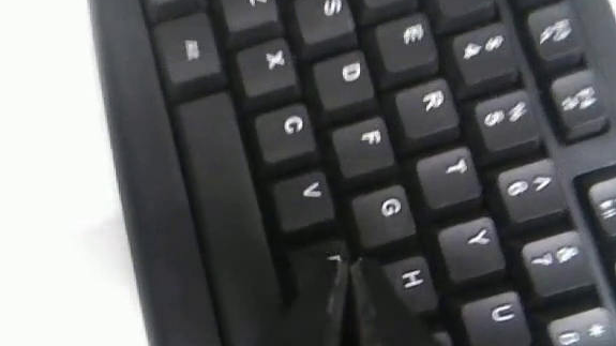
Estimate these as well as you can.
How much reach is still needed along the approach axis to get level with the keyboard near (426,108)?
The keyboard near (426,108): 35 millimetres.
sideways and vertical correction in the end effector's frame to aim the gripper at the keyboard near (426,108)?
Move the gripper 21 millimetres right and 42 millimetres up.
